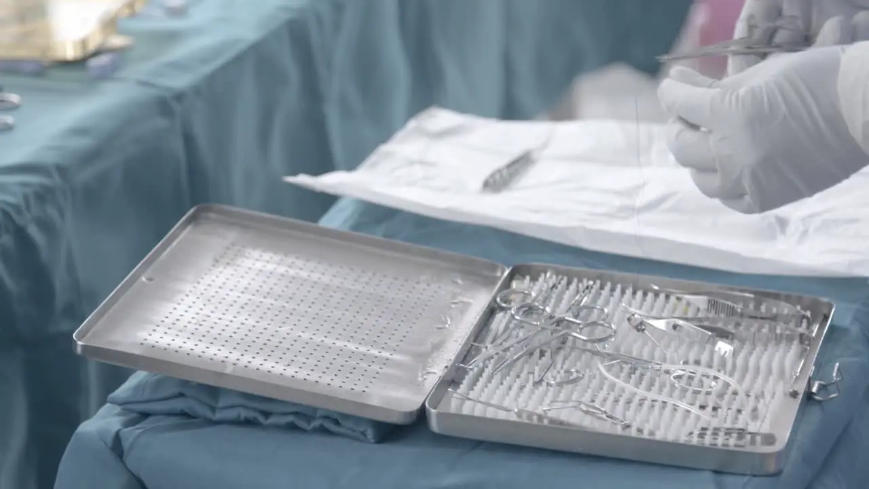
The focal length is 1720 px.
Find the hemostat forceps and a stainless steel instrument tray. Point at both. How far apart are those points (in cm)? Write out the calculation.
Hemostat forceps: at (540, 322), depth ≈ 118.1 cm
Stainless steel instrument tray: at (371, 331), depth ≈ 119.2 cm
Offset across the image ≈ 11.7 cm
Depth offset = 119.2 - 118.1 = 1.1 cm
Distance = √(offset across the image² + depth offset²) = √(11.7² + 1.1²) = 11.8 cm
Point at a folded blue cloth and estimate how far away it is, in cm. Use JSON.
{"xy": [236, 408], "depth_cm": 112.8}
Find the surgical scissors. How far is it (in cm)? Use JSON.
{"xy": [747, 42], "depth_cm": 127.9}
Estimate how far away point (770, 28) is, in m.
1.279
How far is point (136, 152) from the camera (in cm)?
145.6
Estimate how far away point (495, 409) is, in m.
1.096
